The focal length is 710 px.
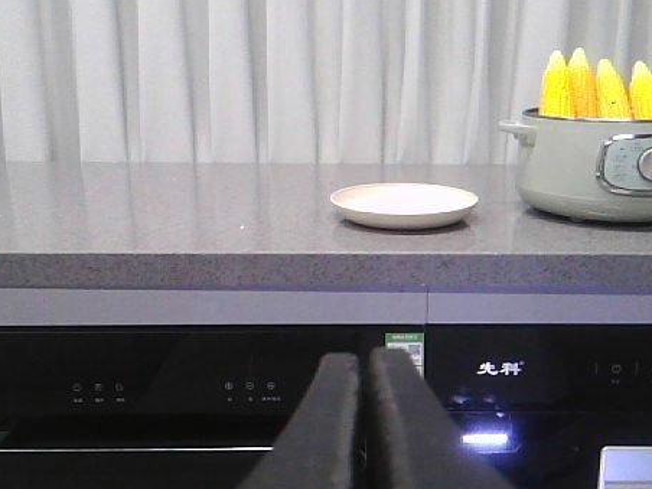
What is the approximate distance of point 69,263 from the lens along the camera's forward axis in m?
0.80

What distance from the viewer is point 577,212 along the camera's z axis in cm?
87.3

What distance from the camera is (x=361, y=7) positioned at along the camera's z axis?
1303mm

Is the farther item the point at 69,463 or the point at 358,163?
the point at 358,163

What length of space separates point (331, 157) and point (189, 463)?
0.71 metres

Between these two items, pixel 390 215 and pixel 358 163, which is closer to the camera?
pixel 390 215

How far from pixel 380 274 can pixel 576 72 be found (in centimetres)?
44.8

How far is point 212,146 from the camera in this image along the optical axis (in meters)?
1.40

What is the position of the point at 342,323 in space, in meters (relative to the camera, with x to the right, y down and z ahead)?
(0.019, 0.090, 0.814)

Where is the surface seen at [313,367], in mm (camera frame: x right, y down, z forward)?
(-13, 141, 830)

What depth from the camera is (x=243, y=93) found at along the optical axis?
136.3cm

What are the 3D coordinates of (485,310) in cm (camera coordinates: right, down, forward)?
(18.0, 7.5, 80.3)

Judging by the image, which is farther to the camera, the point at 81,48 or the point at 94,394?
the point at 81,48

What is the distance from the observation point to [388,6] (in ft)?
4.33

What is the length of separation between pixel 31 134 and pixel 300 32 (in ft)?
1.85

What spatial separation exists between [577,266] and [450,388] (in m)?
0.20

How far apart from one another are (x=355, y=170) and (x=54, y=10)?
65.1cm

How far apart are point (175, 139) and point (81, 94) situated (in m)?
0.20

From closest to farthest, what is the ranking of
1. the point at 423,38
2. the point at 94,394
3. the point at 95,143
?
the point at 94,394 → the point at 423,38 → the point at 95,143

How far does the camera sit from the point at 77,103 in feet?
4.63

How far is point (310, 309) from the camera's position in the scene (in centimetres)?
81.1

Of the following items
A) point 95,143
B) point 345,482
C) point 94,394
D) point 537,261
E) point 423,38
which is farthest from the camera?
point 95,143

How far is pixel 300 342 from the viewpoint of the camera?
823 mm
